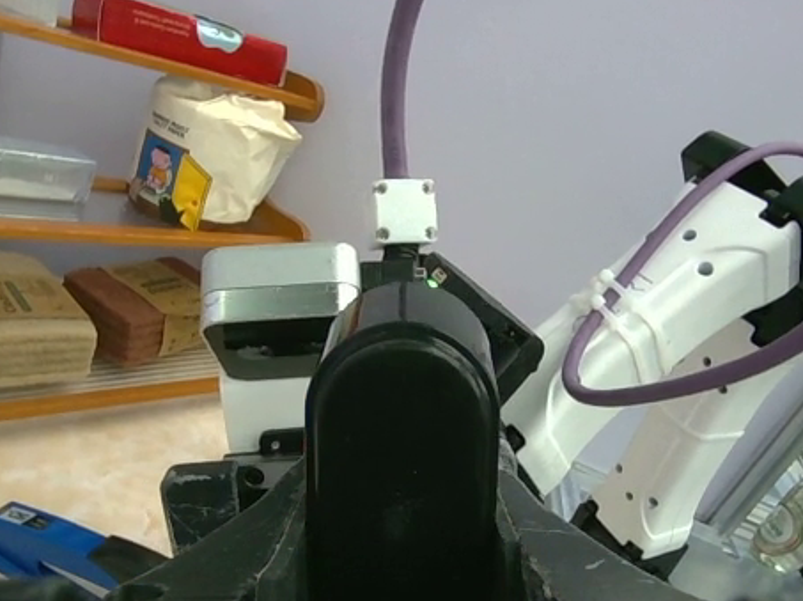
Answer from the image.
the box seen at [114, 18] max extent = 19.3 cm
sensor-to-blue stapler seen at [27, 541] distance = 44.8 cm
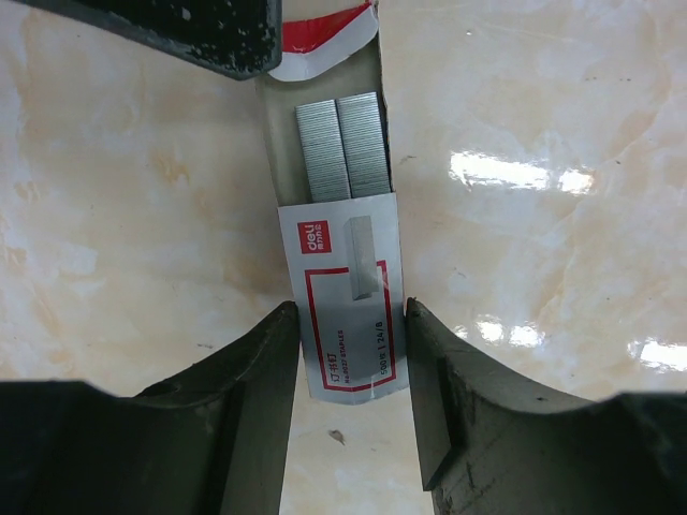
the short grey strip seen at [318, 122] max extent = 2.8 cm
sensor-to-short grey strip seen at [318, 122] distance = 12.1 cm
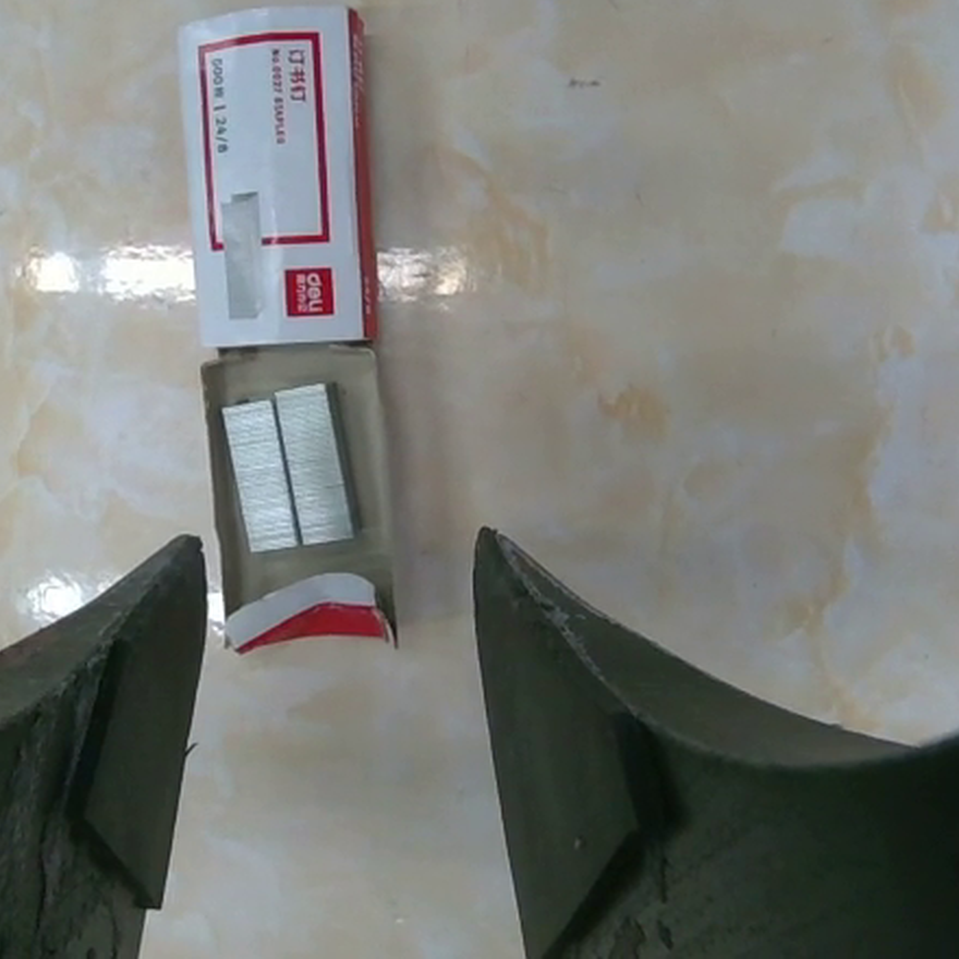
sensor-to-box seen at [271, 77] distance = 17.5 cm
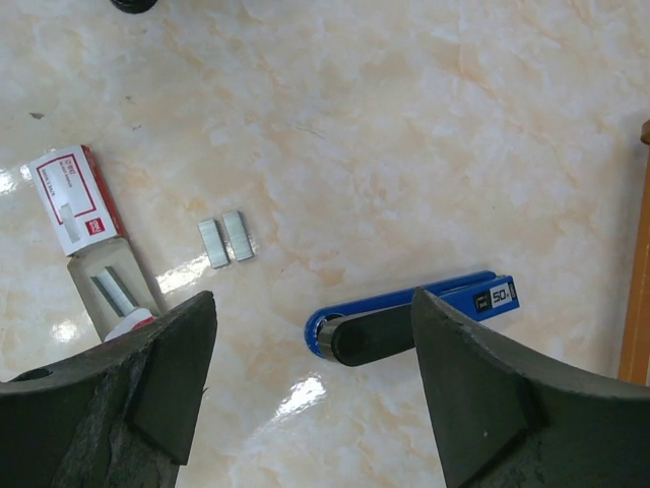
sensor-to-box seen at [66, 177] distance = 26.6 cm
